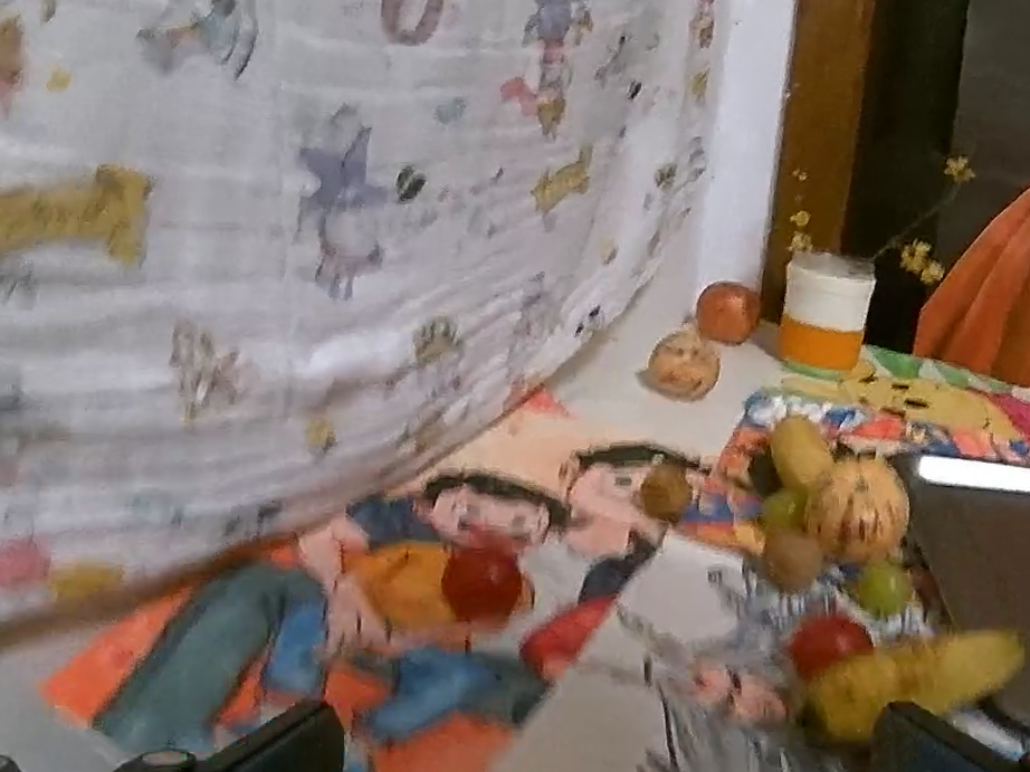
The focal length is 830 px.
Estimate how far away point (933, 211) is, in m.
0.935
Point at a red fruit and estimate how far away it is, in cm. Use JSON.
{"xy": [826, 641], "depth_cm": 30.1}
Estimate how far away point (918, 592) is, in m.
0.386
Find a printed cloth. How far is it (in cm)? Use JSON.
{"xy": [207, 125], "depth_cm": 21.8}
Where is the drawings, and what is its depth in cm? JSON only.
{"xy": [420, 626], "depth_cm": 31.0}
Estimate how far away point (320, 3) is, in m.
0.238
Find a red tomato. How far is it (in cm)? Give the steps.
Location: (482, 580)
Opposite edges: (469, 547), (499, 625)
Size in the image = √((499 − 469)² + (625 − 547)²) = 84 px
Physical size ≈ 3.3 cm
Depth = focal length × physical size ÷ size in the image = 830 × 3.3 ÷ 84 = 32.6 cm
